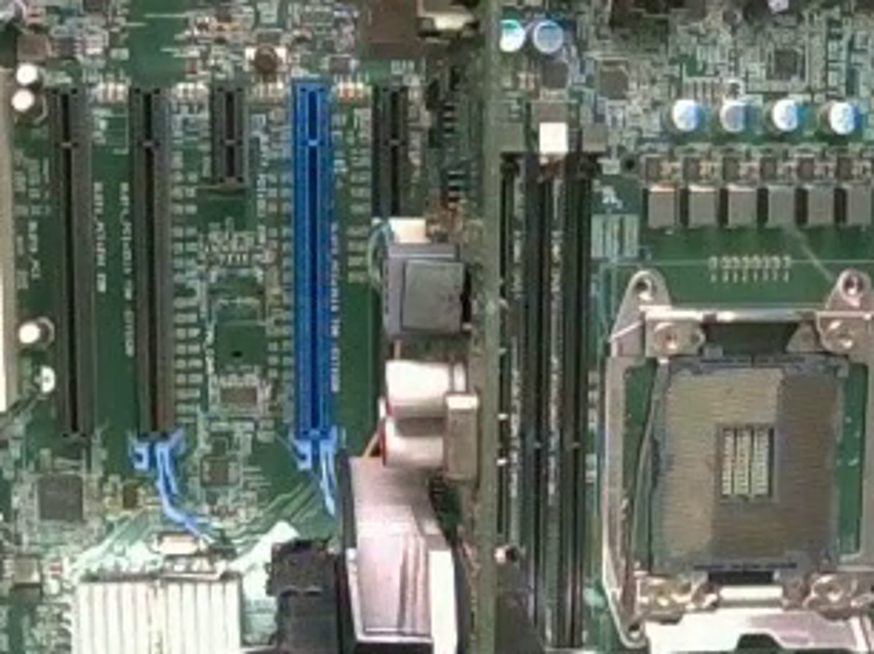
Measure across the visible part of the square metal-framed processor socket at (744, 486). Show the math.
True size: about 8.0 cm
Endpoints: (744, 307), (744, 601)
Size in pixels = 601 - 307 = 294 px
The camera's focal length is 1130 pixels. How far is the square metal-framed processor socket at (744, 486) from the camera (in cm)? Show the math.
Distance from the camera = focal length * true size / size in pixels = 1130 * 8.0 / 294 = 30.7 cm
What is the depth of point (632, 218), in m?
0.293
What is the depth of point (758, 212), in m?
0.291
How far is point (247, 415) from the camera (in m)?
0.296
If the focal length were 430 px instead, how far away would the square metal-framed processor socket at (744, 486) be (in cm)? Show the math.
Distance from the camera = focal length * true size / size in pixels = 430 * 8.0 / 294 = 11.7 cm
